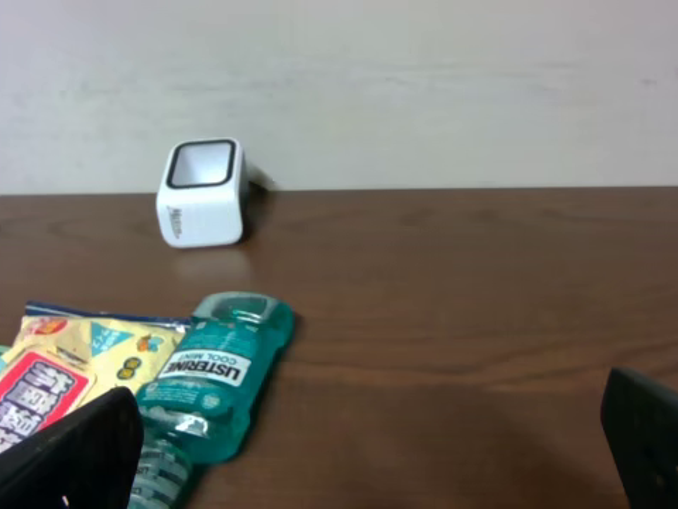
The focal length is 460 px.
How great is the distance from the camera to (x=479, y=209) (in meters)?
0.537

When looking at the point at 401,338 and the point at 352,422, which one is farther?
the point at 401,338

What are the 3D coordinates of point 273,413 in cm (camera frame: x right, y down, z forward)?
(-4.3, 10.6, 30.7)

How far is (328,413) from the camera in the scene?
303mm

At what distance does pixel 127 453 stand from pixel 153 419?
0.185 metres

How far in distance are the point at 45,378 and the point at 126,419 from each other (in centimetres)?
25.1

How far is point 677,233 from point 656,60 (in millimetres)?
192

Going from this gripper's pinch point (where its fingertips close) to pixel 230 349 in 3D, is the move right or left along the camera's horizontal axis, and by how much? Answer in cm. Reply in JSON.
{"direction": "left", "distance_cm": 7.5}

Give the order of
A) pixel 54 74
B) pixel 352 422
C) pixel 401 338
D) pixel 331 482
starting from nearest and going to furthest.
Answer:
pixel 331 482
pixel 352 422
pixel 401 338
pixel 54 74

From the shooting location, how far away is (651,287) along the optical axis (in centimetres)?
38.7

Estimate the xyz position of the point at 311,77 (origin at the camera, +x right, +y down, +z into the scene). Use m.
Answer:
(-0.032, -0.211, 0.545)

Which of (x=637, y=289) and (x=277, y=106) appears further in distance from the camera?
(x=277, y=106)

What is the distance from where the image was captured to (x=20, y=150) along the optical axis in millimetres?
655

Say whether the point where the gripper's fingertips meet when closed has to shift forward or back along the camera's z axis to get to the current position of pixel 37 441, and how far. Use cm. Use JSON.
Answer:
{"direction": "back", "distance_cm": 2.2}

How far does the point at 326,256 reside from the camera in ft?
1.549

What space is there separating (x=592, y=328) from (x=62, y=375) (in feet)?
1.249

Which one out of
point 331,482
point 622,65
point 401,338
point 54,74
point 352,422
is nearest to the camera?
point 331,482

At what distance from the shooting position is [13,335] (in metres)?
0.399

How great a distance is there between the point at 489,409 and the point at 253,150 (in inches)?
17.39

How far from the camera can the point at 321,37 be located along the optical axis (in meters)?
0.521

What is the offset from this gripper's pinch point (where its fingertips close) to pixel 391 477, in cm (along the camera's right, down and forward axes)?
(2.7, 9.3, 16.6)

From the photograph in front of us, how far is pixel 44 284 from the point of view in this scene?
46.7cm

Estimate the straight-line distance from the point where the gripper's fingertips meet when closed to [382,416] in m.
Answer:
0.216

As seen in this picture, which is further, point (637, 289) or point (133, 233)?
point (133, 233)

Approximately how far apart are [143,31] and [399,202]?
366 millimetres

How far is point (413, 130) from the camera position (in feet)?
1.835

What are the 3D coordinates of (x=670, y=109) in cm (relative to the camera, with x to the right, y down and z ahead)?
(38.0, -16.6, 50.3)
